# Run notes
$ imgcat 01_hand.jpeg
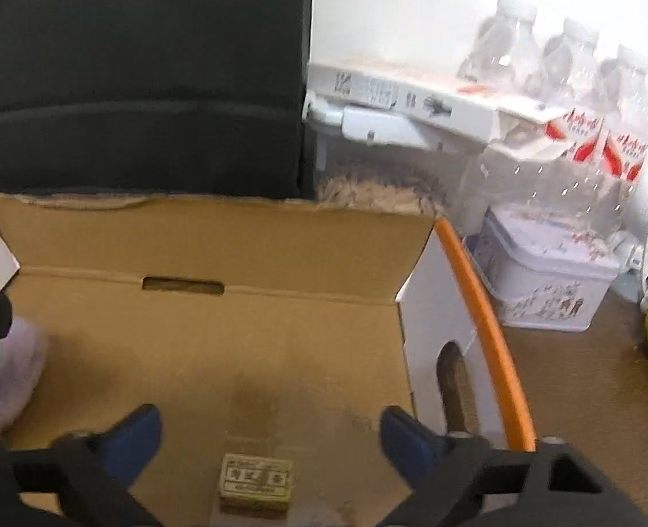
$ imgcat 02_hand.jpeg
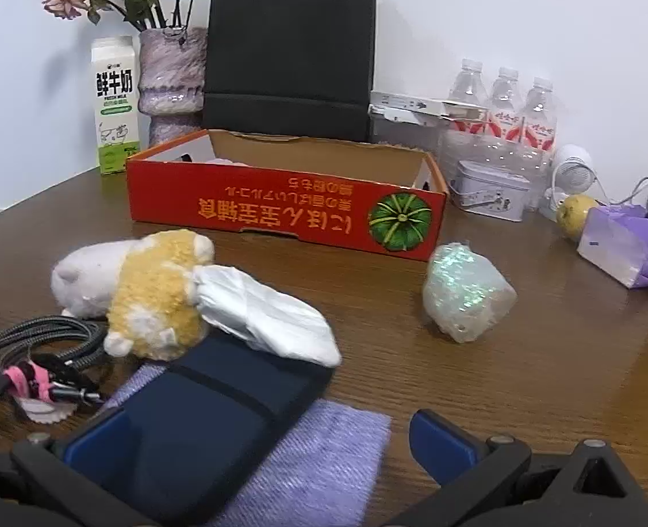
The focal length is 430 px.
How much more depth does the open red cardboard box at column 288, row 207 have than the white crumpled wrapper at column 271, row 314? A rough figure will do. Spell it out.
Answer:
Twenty-one centimetres
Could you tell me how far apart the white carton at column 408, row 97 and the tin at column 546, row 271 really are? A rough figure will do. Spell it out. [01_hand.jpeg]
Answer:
Fourteen centimetres
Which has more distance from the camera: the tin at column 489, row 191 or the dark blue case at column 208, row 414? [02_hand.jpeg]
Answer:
The tin
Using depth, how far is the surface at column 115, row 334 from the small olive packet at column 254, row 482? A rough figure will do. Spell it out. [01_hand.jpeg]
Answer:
Thirteen centimetres
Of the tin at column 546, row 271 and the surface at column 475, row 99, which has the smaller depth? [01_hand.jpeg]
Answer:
The surface at column 475, row 99
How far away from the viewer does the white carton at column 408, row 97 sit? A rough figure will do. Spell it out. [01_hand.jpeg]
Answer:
Twenty-three centimetres
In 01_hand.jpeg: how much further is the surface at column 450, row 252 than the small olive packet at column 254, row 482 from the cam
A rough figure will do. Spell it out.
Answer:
Seven centimetres
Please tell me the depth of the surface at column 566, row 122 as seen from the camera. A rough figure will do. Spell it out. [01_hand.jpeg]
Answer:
Twenty-nine centimetres
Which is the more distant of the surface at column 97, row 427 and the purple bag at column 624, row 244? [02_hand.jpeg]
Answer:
The purple bag at column 624, row 244
